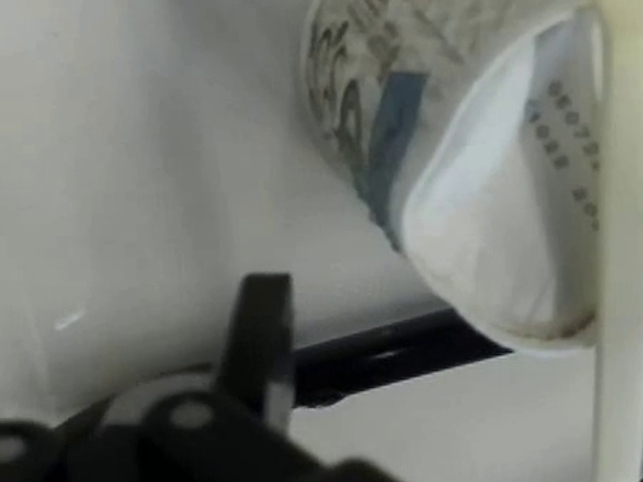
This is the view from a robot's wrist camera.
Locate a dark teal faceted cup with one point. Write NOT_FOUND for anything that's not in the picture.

NOT_FOUND

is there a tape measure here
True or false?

false

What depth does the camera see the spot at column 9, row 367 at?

30.7 cm

